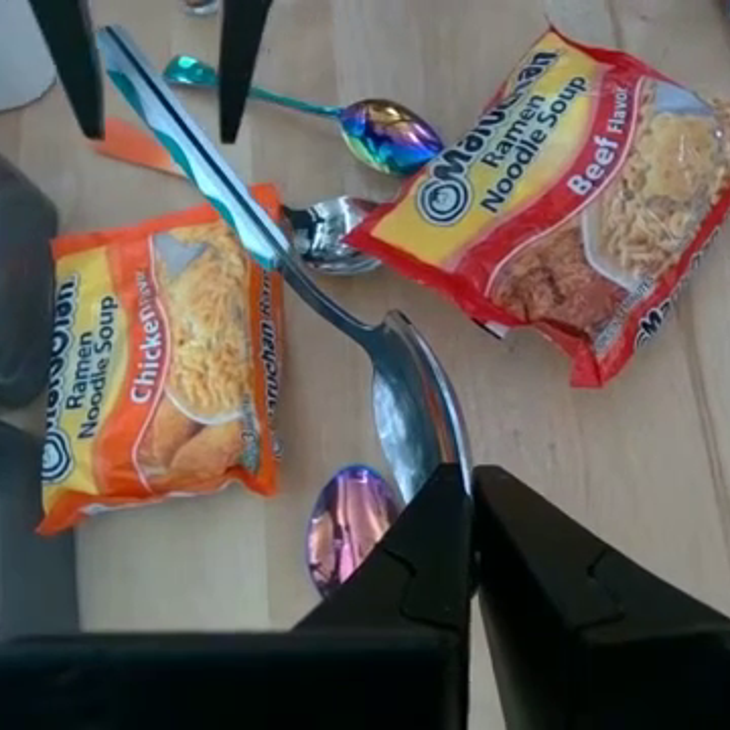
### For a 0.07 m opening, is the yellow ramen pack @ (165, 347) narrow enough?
no

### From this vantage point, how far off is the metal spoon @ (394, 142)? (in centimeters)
30.9 cm

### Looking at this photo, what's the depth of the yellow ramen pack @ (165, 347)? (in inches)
11.0 in

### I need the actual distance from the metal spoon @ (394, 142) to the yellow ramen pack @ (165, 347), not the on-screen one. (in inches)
5.5 in

